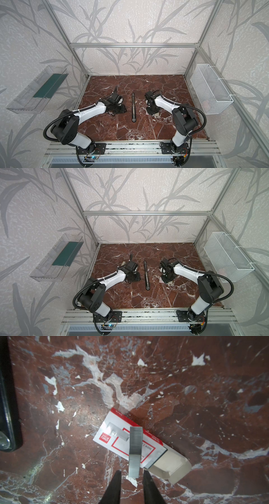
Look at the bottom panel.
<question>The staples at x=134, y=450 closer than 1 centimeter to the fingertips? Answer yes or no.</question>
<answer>No.</answer>
